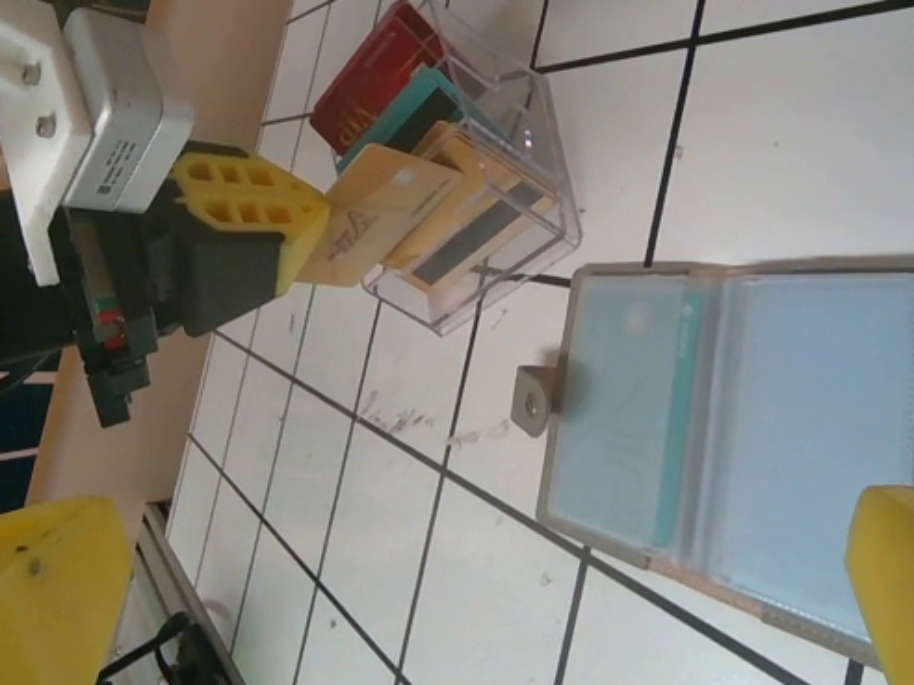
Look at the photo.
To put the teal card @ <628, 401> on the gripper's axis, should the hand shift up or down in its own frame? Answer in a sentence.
You'd move down.
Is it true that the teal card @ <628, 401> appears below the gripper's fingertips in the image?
No.
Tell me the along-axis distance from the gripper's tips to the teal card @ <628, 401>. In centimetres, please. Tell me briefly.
Still 14.4 cm.
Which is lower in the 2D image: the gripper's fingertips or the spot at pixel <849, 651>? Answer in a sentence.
The spot at pixel <849, 651> is lower in the 2D image.
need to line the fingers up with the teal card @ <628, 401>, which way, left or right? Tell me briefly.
Right for the teal card @ <628, 401>.
